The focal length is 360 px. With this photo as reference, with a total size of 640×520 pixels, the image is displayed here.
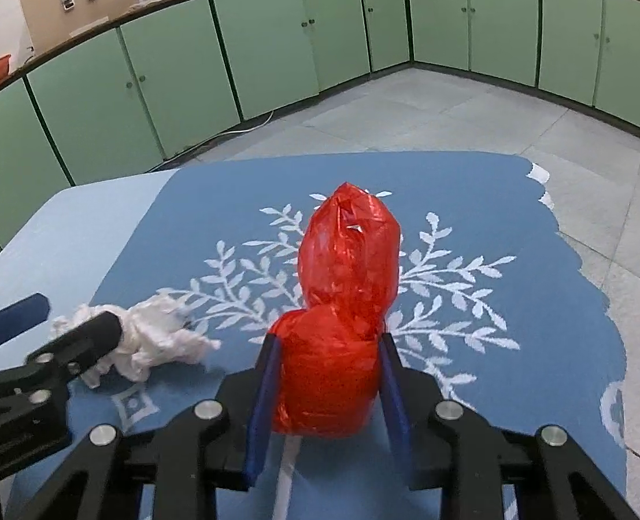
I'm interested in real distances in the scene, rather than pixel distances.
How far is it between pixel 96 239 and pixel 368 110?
159.3 cm

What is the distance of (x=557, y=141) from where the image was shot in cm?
121.9

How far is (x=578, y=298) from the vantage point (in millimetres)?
148

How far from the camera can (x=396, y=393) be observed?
8.6 centimetres

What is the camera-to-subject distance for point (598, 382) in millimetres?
113

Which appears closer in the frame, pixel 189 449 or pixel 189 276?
pixel 189 449

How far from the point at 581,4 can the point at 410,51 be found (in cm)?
125.4

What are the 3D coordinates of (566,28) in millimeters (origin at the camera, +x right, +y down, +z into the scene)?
(1249, -1188, 1184)

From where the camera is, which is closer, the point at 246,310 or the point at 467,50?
the point at 246,310

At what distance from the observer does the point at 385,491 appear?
0.12 metres

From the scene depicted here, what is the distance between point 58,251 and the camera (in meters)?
0.28

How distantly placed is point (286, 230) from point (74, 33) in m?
1.66

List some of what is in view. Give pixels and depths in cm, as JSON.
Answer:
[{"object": "red bag", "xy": [337, 336], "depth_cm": 10.5}]

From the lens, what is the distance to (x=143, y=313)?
16.1cm

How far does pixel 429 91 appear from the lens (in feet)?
5.76

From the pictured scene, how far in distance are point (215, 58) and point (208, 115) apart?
27.3 centimetres

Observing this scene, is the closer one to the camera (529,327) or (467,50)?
(529,327)

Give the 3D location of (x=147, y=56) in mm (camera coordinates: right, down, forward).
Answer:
(-727, -844, 1172)
